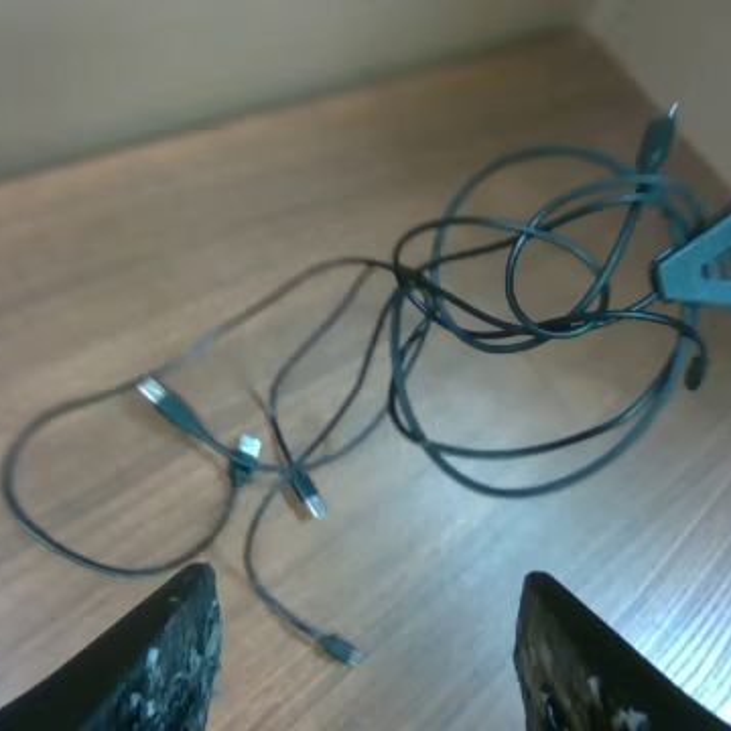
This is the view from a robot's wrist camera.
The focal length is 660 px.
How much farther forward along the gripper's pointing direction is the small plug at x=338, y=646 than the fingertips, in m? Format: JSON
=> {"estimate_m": 0.214}
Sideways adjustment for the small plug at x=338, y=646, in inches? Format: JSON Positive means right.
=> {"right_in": -0.9}
